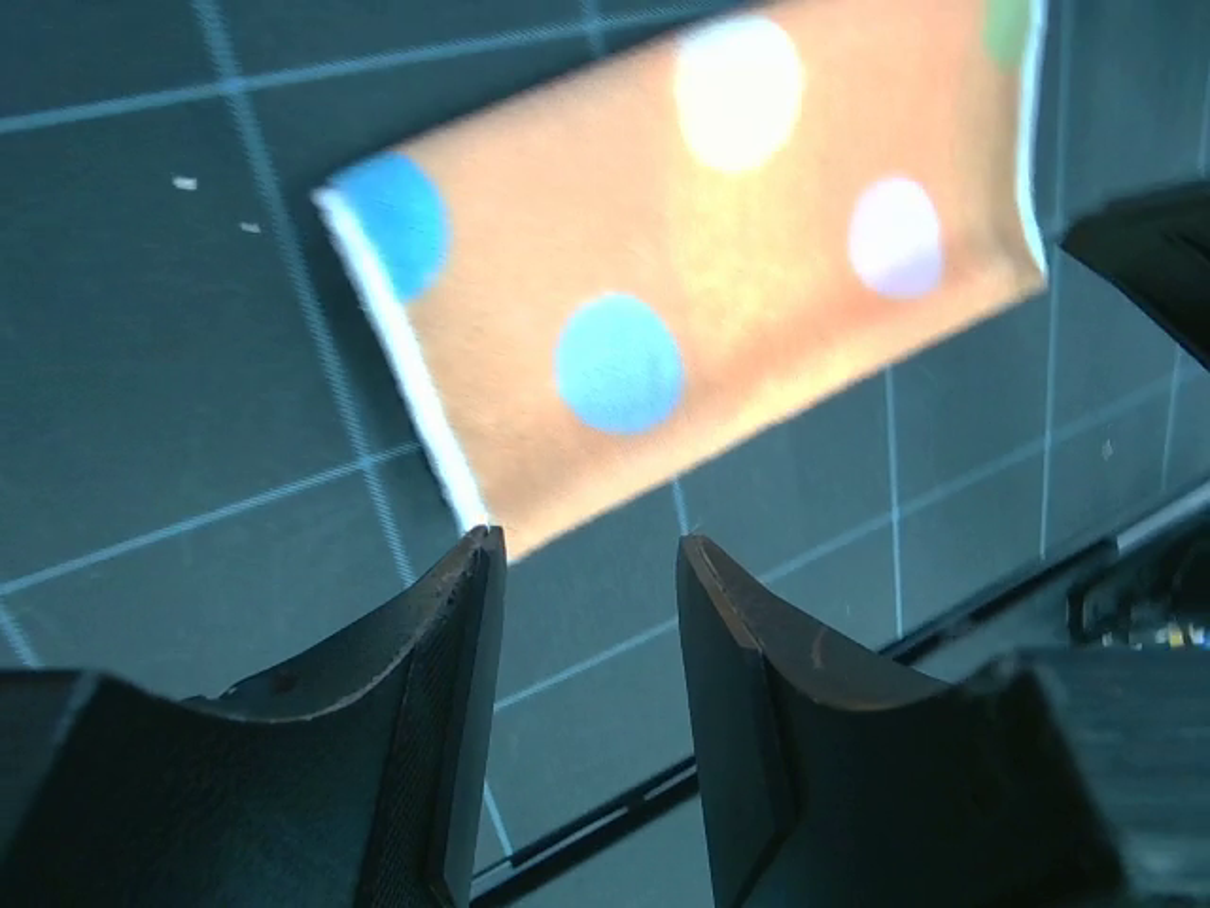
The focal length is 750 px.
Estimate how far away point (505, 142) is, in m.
0.199
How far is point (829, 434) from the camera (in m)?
0.311
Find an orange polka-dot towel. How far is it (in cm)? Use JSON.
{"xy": [632, 263], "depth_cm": 22.8}
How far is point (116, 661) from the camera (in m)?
0.216
